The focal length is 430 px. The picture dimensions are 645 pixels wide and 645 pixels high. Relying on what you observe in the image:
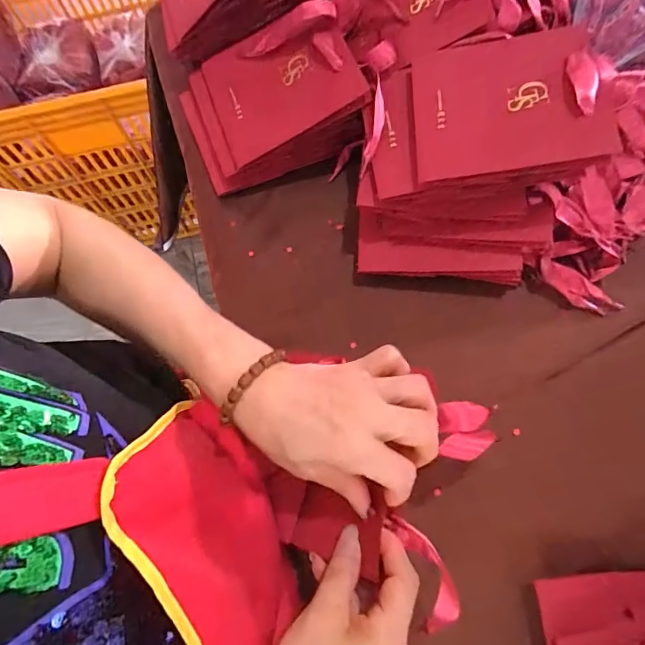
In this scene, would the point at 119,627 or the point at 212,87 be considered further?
the point at 212,87

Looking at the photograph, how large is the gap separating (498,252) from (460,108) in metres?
0.123

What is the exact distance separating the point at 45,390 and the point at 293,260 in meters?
0.259

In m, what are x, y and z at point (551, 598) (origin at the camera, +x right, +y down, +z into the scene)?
(0.158, 0.191, 0.297)

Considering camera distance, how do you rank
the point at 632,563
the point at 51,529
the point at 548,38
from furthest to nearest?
the point at 548,38 > the point at 632,563 > the point at 51,529

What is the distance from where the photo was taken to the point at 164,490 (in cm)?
21.7

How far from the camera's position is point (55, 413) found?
0.593 feet

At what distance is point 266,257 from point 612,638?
38.2cm

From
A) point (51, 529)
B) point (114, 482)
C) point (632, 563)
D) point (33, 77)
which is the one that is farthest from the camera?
point (33, 77)

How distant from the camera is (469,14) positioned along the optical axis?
0.382 metres

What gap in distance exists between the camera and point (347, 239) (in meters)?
0.408

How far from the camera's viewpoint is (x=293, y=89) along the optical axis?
413 mm

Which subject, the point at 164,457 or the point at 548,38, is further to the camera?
the point at 548,38

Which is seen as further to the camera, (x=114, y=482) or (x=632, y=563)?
(x=632, y=563)

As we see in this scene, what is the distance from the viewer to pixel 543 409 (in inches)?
14.37

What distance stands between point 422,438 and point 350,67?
326 millimetres

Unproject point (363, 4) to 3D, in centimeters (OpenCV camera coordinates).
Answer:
(4.1, -31.7, 42.8)

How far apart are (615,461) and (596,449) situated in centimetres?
1.5

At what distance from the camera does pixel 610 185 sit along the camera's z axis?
375 mm

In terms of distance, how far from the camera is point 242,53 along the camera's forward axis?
435 millimetres

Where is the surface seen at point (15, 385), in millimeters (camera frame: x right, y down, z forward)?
(-124, 25, 173)

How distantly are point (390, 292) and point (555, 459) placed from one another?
0.195 metres

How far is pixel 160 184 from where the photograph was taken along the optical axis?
0.869 metres
